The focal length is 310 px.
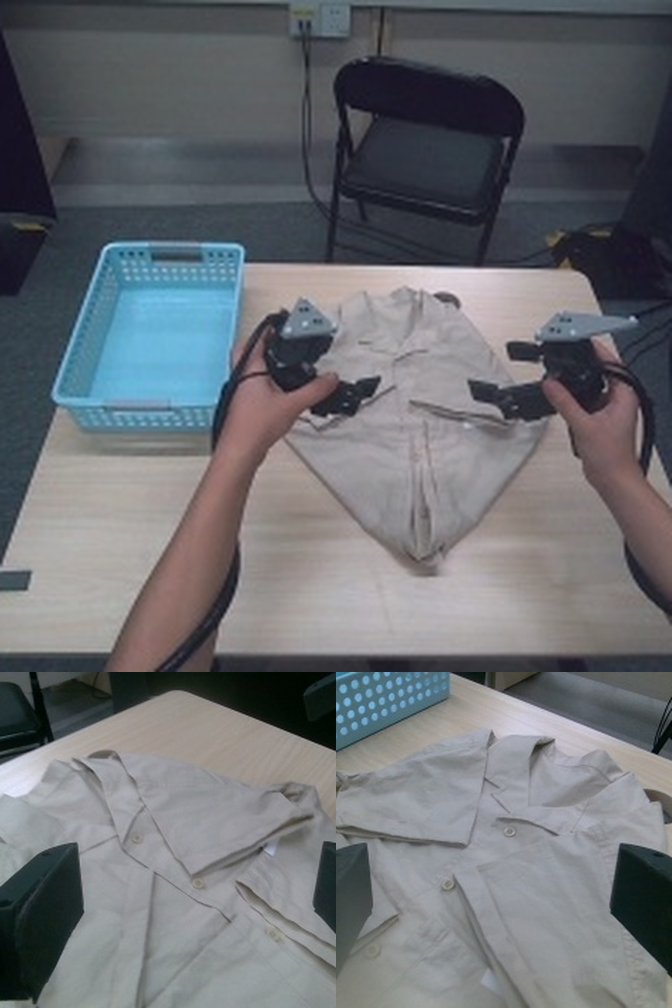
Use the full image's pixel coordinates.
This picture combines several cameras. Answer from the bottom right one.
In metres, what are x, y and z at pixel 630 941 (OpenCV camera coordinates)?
(0.084, 0.069, 0.221)

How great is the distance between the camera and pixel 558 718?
0.429 meters

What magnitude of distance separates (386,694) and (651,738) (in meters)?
1.365

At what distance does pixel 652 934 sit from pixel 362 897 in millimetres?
76

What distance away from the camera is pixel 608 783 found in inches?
12.88

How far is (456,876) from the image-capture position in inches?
9.78

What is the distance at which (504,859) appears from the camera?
263 mm

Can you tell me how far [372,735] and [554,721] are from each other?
0.797 ft

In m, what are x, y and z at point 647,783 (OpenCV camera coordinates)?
(0.147, -0.059, 0.344)

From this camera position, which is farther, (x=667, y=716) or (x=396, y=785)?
(x=667, y=716)

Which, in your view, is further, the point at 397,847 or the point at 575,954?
the point at 397,847

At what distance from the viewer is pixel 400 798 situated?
30.3cm

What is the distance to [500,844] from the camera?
27.3cm

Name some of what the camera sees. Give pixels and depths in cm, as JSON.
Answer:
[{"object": "shirt", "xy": [433, 803], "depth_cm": 30.1}, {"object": "basket", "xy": [339, 705], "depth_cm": 33.4}]

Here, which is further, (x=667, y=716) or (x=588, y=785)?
(x=667, y=716)

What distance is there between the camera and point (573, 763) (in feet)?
1.149

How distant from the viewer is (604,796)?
310mm

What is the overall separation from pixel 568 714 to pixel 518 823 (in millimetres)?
1475
